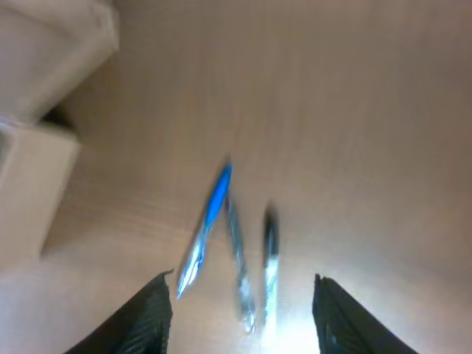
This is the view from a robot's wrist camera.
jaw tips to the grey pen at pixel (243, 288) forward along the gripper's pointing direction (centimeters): 18.6
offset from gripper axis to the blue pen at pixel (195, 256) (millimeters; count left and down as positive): [53, 145]
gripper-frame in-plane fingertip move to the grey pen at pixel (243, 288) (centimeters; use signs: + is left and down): [0.2, 17.8]
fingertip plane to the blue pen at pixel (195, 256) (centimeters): 19.8
